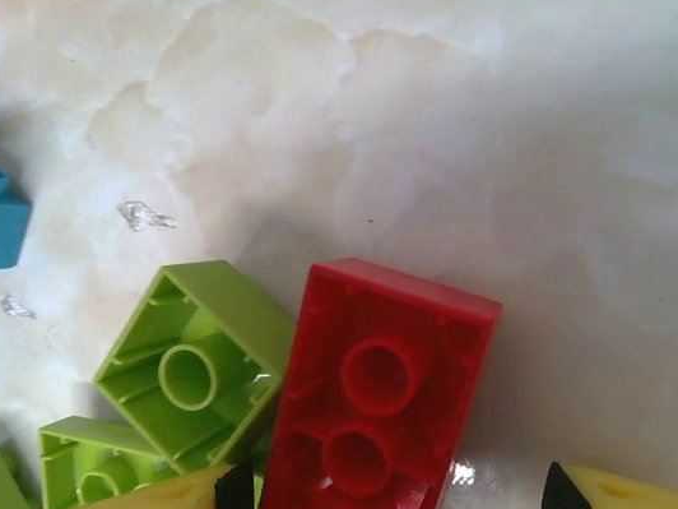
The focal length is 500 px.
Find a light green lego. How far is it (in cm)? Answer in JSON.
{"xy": [194, 370], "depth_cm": 10.2}
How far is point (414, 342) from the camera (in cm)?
8.7
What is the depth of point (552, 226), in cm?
9.4
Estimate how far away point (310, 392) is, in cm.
9.1
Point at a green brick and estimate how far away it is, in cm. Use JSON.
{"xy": [7, 505], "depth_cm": 13.7}
